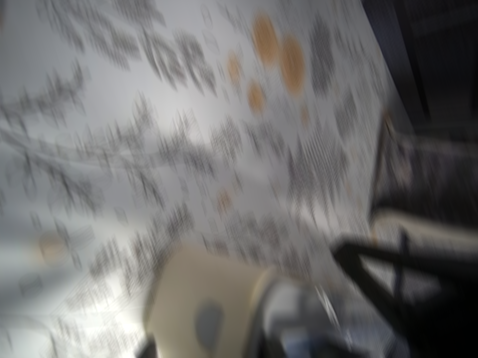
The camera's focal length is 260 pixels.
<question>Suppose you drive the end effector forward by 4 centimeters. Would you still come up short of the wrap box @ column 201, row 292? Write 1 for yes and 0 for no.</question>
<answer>0</answer>
